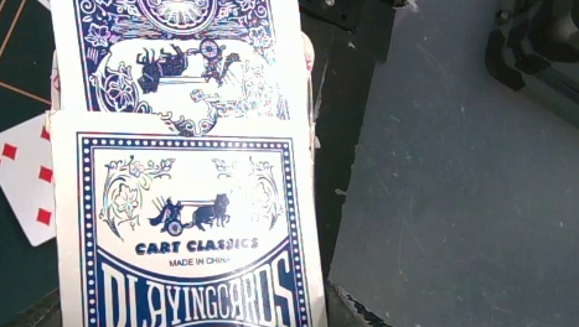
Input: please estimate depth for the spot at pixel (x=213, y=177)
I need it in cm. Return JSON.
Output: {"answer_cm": 12.7}
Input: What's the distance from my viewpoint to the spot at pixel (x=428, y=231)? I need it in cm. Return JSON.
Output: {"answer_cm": 52.4}
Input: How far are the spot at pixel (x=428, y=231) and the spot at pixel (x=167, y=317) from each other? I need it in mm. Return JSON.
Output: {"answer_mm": 448}
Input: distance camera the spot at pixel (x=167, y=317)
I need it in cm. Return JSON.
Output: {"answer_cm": 10.6}
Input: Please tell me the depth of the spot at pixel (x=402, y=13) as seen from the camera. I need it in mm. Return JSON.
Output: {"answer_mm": 577}
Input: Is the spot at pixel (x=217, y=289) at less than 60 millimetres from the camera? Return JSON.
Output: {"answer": false}
